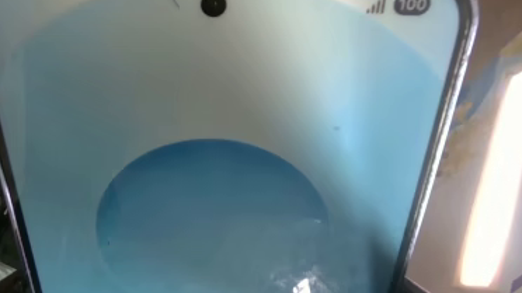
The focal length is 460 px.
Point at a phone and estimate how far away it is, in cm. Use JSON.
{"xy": [221, 94], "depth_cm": 7.0}
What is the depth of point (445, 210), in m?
2.558
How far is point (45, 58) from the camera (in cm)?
6.9
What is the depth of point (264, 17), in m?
0.065
